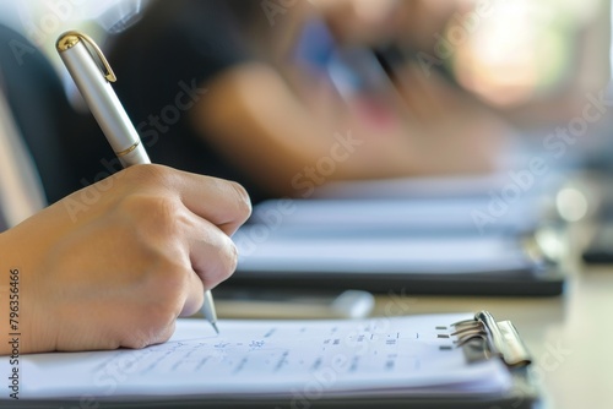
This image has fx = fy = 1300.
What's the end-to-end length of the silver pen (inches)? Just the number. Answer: 6.1
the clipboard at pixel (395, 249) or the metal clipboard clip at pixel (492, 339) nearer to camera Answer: metal clipboard clip
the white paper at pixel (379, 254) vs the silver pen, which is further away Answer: white paper
